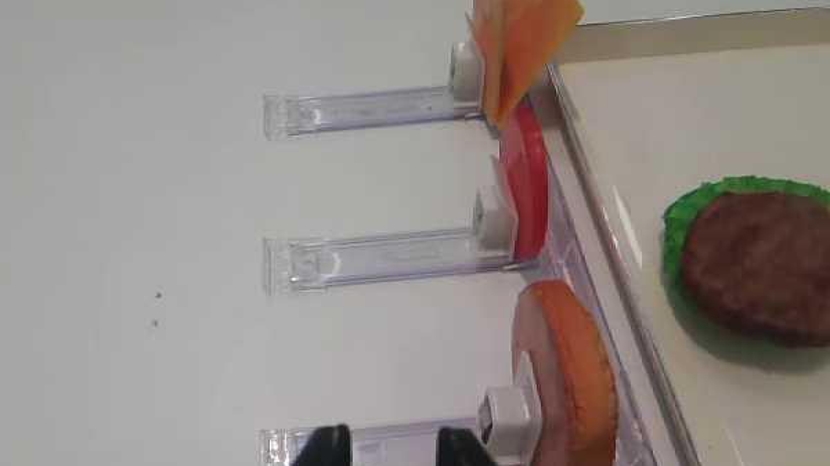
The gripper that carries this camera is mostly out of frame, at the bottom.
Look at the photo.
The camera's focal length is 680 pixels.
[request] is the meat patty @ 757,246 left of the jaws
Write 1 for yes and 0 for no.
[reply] 0
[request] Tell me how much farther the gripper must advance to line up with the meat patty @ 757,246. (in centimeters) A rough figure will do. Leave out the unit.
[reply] 23
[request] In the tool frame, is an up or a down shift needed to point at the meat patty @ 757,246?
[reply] down
